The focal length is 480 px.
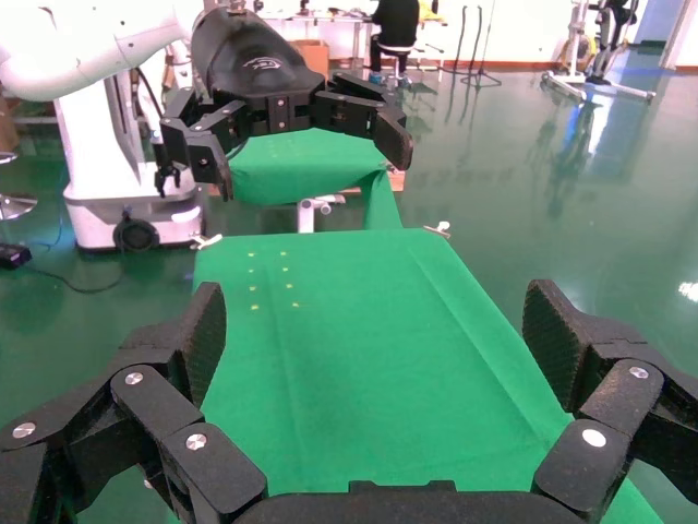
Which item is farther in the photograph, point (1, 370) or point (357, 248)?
point (1, 370)

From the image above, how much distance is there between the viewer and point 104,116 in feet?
5.51

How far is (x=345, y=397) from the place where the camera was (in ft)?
2.27

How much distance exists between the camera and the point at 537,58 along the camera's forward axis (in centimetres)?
531.7

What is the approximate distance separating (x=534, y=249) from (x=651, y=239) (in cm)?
63.0

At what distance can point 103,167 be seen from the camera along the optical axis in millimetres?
1764

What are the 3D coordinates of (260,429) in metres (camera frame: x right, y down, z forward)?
(-0.120, 0.226, 0.637)

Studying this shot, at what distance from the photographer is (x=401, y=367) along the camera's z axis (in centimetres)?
74.5

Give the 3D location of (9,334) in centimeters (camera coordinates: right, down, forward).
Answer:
(-113.0, 24.2, 155.7)

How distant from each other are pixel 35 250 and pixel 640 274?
2634mm

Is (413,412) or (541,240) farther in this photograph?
(541,240)

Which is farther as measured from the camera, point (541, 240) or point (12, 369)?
point (541, 240)

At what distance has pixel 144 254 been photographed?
1952 millimetres

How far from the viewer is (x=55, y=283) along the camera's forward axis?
1.79 metres

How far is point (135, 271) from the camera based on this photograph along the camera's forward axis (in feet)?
6.08

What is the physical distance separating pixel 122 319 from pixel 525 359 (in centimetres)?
136.1

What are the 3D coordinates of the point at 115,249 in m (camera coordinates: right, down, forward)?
(-0.975, -0.052, 1.970)

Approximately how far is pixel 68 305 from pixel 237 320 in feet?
3.91

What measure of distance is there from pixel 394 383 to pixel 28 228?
6.925 ft

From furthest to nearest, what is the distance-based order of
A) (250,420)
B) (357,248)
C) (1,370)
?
(1,370), (357,248), (250,420)

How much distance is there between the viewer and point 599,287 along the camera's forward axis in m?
2.03

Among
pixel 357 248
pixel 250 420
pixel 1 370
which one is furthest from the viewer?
pixel 1 370

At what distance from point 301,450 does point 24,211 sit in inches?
89.90
